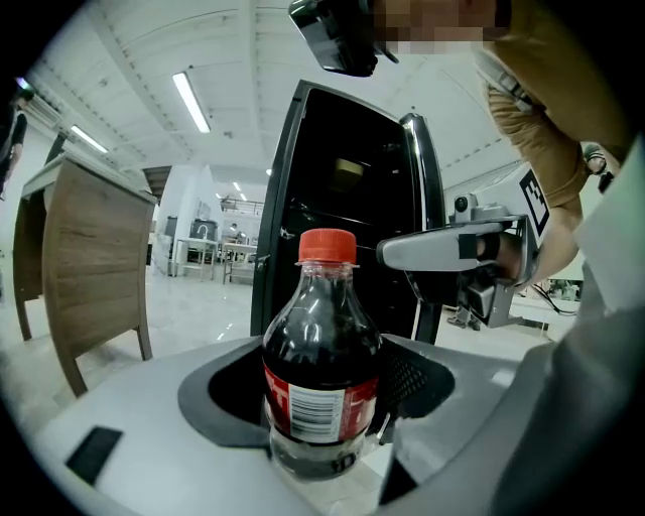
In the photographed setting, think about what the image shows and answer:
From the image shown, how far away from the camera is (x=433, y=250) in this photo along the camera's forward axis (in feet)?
0.33

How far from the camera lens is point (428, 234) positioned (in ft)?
0.34

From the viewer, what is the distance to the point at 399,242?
113mm

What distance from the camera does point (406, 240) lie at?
4.34 inches

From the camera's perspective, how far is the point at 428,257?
0.10 metres

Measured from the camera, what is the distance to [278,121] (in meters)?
2.01

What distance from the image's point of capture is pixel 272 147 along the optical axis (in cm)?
262.1
